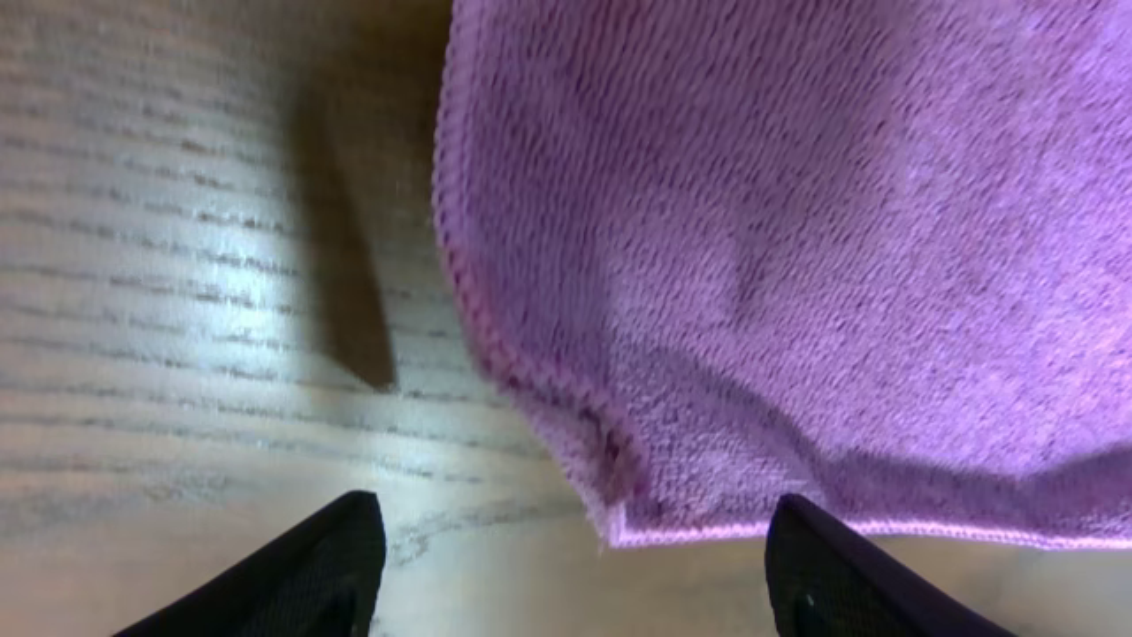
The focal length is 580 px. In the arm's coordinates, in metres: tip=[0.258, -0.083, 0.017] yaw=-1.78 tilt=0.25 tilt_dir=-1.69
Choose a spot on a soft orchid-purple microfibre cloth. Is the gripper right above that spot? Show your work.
Soft orchid-purple microfibre cloth: at (784, 195)
Going straight down, the gripper lands at: (530, 415)
Gap right in the picture ≈ 0.052 m
Gap up in the picture ≈ 0.046 m
Picture right, in the arm's axes = (cos(yaw), sin(yaw)) = (cos(-1.78), sin(-1.78)) = (-0.208, -0.978)
Picture up, in the arm's axes = (-sin(yaw), cos(yaw)) = (0.978, -0.208)
Move = gap right · picture right + gap up · picture up = 0.052 · (-0.208, -0.978) + 0.046 · (0.978, -0.208) = (0.034, -0.060) m
Goal = tip + move = (0.258, -0.083) + (0.034, -0.060) = (0.292, -0.143) m
Length of the move = √(0.034² + (-0.060)²) = 0.069 m
Lined up (within 0.02 m)? 0.069 ≥ 0.02, so no
